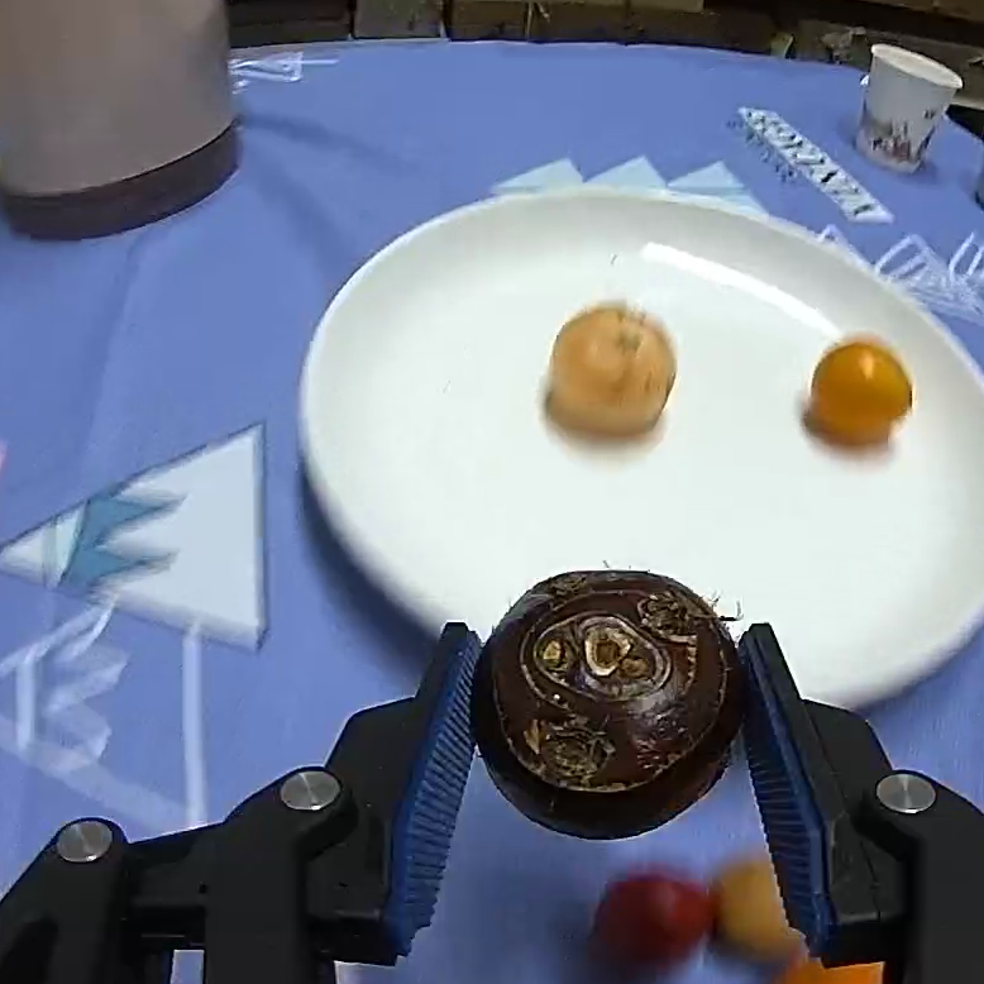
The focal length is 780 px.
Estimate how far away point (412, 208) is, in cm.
39.2
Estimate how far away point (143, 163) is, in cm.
34.2
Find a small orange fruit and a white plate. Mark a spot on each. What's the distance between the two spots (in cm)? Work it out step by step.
Small orange fruit: at (863, 393), depth: about 27.7 cm
White plate: at (877, 559), depth: about 25.8 cm
Offset across the image: about 5.9 cm
Depth offset = 27.7 - 25.8 = 1.9 cm
Distance = sqrt(offset across the image^2 + depth offset^2) = sqrt(5.9^2 + 1.9^2) = 6.2 cm
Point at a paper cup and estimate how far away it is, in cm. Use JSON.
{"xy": [912, 91], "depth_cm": 49.3}
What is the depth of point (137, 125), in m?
0.327
